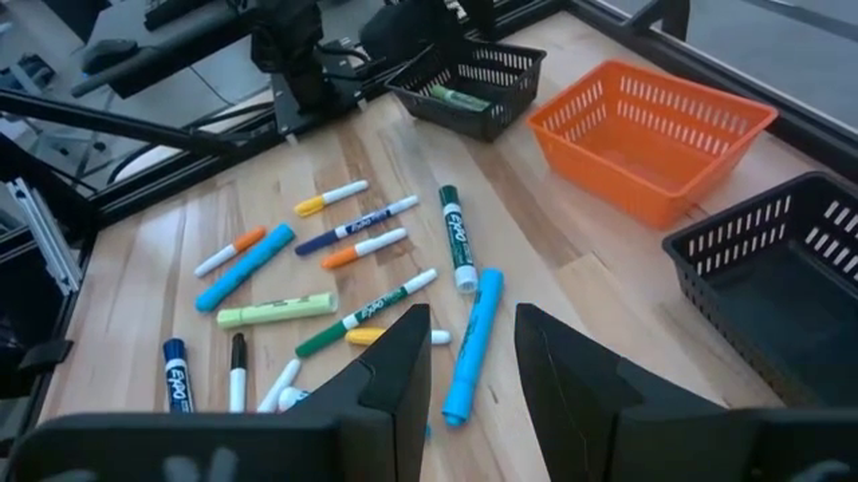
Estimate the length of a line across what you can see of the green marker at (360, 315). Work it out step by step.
Real size ≈ 13.6 cm
Edges: (297, 355), (435, 270)
Size in pixels = √((435 − 297)² + (355 − 270)²) = 162 px
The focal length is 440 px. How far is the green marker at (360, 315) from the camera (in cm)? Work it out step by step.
Distance from the camera = focal length × real size / size in pixels = 440 × 13.6 / 162 = 36.9 cm
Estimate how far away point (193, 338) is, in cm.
42.2
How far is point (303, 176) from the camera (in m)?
0.537
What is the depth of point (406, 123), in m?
0.541
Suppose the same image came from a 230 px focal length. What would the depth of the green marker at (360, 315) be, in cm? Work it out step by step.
Distance from the camera = focal length × real size / size in pixels = 230 × 13.6 / 162 = 19.3 cm
